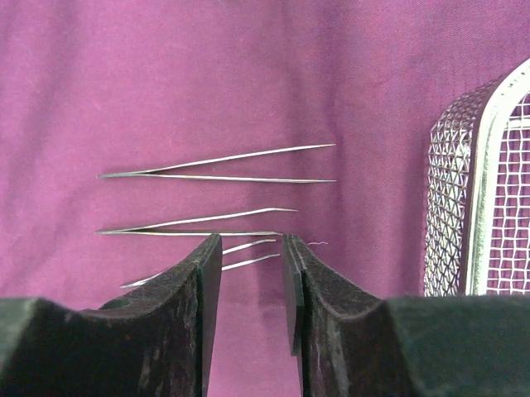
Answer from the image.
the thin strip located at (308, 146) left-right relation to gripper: right
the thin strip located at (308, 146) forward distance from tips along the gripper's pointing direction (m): 0.041
